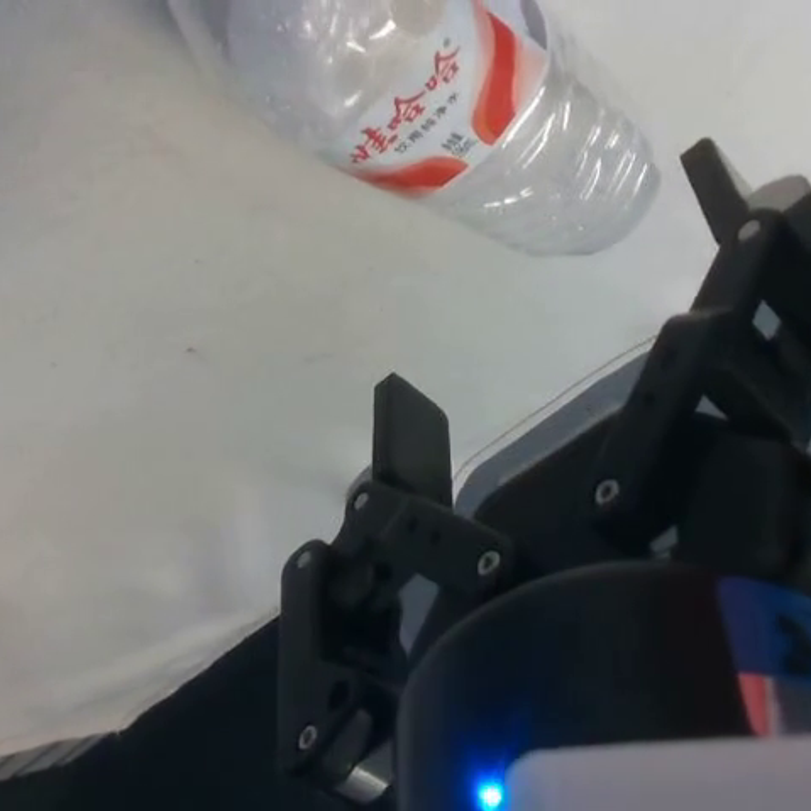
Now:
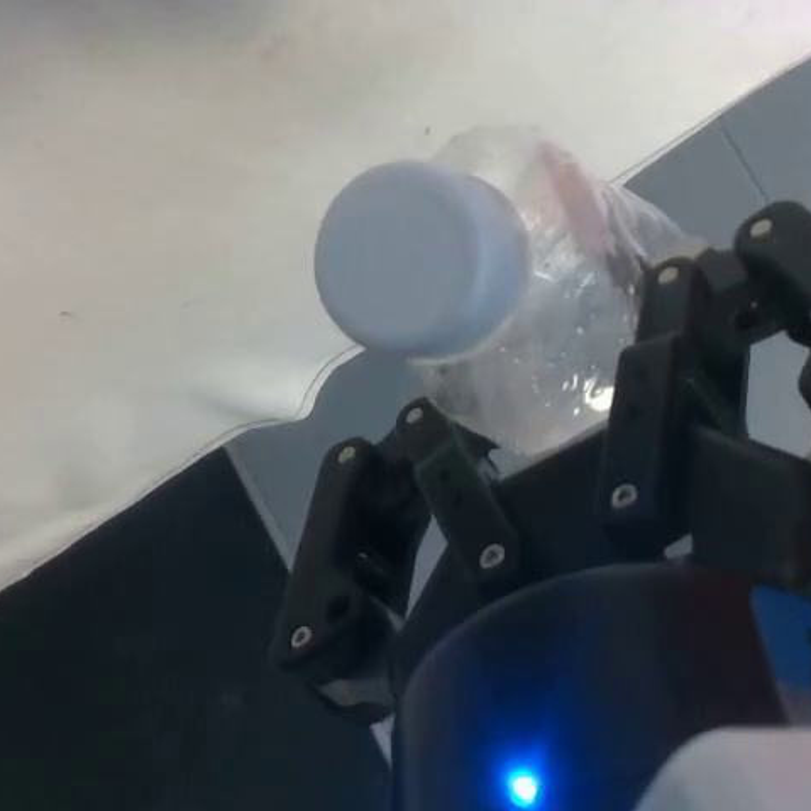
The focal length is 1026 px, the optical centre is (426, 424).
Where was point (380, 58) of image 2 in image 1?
hidden
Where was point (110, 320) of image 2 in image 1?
[235, 367]
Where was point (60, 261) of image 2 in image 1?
[179, 281]
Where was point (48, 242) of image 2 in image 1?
[166, 255]
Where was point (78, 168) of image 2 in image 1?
[189, 163]
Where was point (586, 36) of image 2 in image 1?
[706, 61]
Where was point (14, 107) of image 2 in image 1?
[121, 77]
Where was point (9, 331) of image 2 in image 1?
[134, 363]
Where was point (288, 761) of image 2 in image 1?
out of view
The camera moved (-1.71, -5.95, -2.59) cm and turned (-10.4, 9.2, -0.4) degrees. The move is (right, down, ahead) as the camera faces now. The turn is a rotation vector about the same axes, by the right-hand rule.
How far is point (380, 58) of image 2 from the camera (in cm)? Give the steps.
In image 1: hidden, so can't triangulate
Estimated depth: about 34.2 cm
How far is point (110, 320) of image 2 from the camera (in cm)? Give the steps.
In image 1: (235, 367)
Lens distortion: small
With the camera's turn undone = (235, 367) rotated by (10.4, -9.2, 0.4) degrees = (50, 167)
Disparity in y = 167 - 320 = -153 px
Pixels from centre = 167 - 424 = -257 px
Depth = (focal length * move down - pixels from centre * move ahead) / disparity = (1026 * (-5.95) - (-257) * (-2.59)) / (-153) = (-6104.7 - 665.63) / (-153) = -6770.33 / (-153) = 44.3 cm
